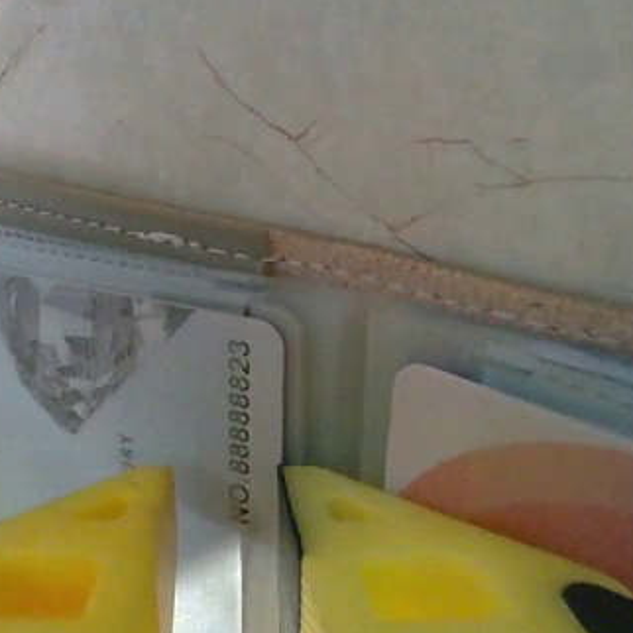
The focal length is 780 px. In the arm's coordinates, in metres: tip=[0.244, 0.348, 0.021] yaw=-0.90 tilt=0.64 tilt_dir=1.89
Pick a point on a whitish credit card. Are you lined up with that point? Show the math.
Whitish credit card: at (75, 386)
Spot straight below the gripper: (257, 479)
Offset right in the picture ~ -0.028 m
Offset up in the picture ~ 0.006 m
Picture right, in the arm's axes = (cos(yaw), sin(yaw)) = (cos(-0.90), sin(-0.90)) = (0.622, -0.783)
Picture up, in the arm's axes = (-sin(yaw), cos(yaw)) = (0.783, 0.622)
Move = offset right * picture right + offset up * picture up = -0.028 * (0.622, -0.783) + 0.006 * (0.783, 0.622) = (-0.013, 0.026) m
Goal = tip + move = (0.244, 0.348) + (-0.013, 0.026) = (0.231, 0.374) m
Length of the move = sqrt((-0.013)**2 + 0.026**2) = 0.029 m
Lined up (within 0.02 m)? 0.029 >= 0.02, so no
